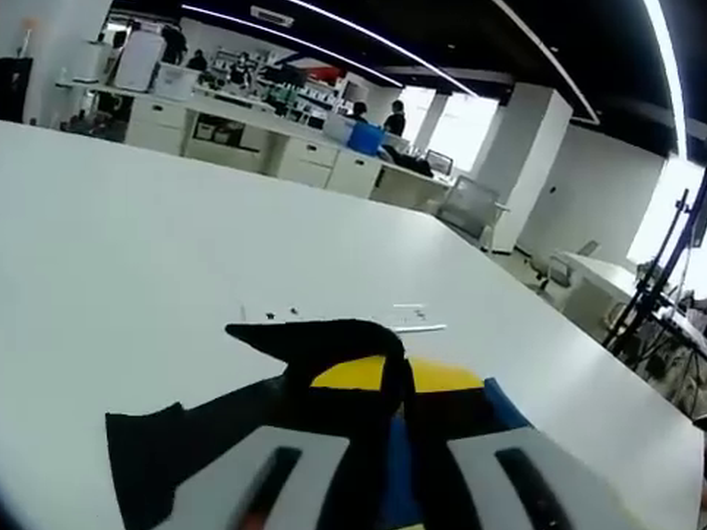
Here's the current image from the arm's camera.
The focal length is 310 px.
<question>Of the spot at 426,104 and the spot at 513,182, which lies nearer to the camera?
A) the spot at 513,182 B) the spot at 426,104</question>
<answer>A</answer>
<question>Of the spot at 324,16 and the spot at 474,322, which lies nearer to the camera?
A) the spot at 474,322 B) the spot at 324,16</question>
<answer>A</answer>
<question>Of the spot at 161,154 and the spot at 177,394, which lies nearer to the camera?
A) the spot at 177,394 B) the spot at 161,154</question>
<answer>A</answer>
